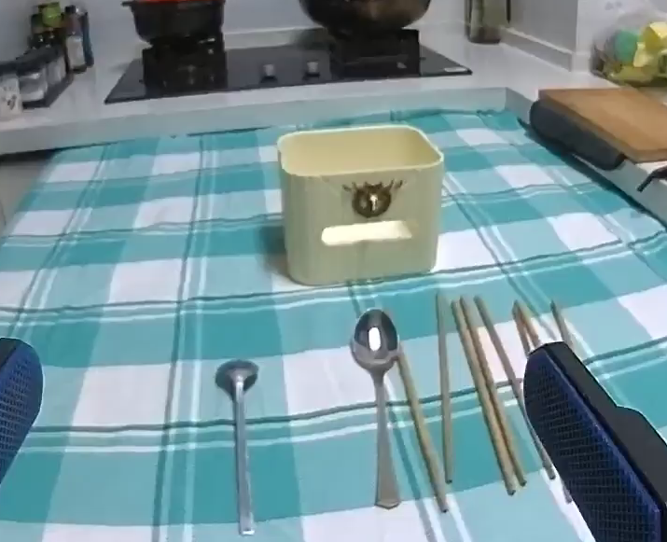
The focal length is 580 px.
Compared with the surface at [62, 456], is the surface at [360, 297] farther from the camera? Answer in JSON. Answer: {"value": true}
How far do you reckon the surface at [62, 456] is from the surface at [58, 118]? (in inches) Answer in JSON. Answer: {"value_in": 30.2}
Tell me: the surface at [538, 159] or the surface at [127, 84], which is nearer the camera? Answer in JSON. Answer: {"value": "surface at [538, 159]"}
